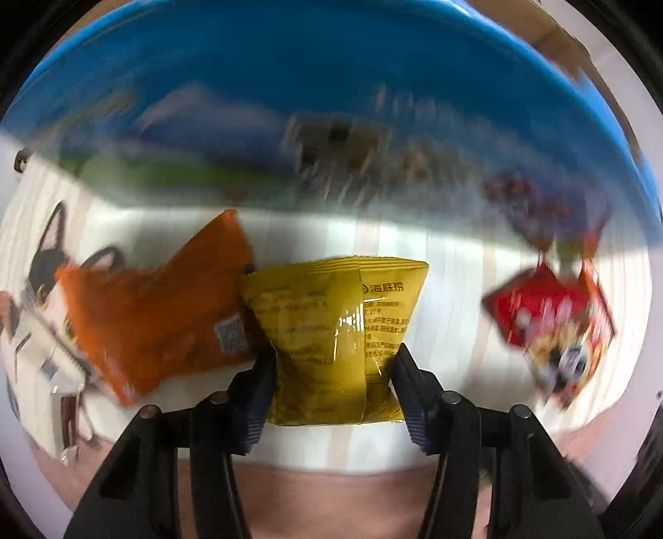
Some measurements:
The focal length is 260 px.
Does point x=285, y=322 or point x=485, y=266 sit farther from the camera?
point x=485, y=266

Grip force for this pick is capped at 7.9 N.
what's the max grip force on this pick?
7.9 N

Give me the range from the camera to the yellow packet located at x=331, y=331. I need it in inches.
3.7

Depth reading at point x=333, y=311? I need it in inches.
3.7

In terms of distance to the camera, which is greater: point x=292, y=314 or point x=175, y=415?
point x=292, y=314

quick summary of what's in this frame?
A black two-finger gripper is around a wrapped packet, with other wrapped items on a pale striped surface and a glossy blue printed item across the top.

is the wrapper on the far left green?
No, the wrapper on the left is orange.

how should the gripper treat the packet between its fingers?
Squeeze it gently, since the sealed wrapper could burst or its contents could get crushed.

